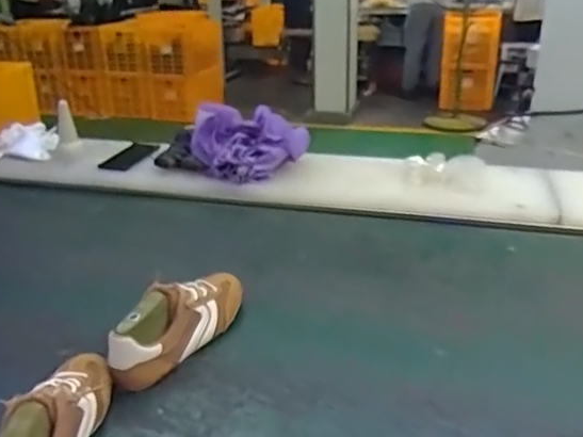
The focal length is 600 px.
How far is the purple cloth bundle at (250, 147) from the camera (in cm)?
131.1
